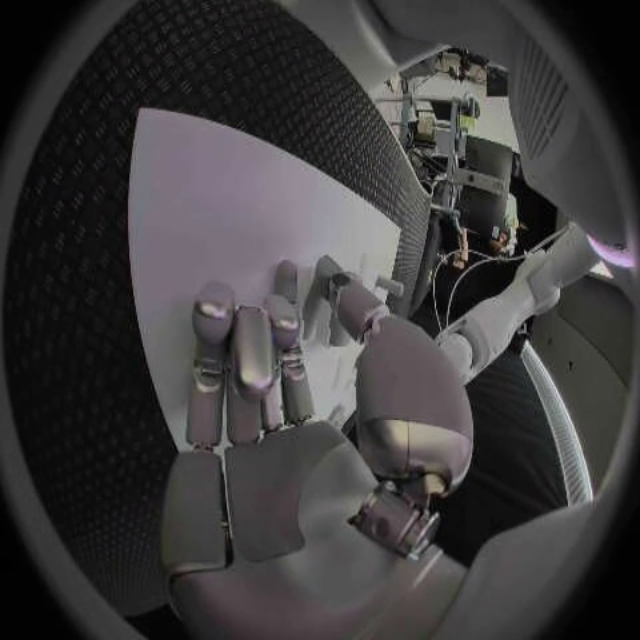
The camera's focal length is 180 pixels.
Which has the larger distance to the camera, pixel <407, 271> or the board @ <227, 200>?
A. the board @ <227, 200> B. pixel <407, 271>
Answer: B.
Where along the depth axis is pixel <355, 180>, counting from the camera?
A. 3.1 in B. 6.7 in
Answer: B.
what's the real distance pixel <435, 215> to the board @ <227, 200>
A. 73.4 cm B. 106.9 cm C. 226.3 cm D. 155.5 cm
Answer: D.
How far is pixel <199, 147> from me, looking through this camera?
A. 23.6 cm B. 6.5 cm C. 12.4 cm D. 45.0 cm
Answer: B.
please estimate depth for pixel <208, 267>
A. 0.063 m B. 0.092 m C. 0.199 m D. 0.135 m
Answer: B.
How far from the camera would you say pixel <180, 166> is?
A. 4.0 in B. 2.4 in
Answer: B.
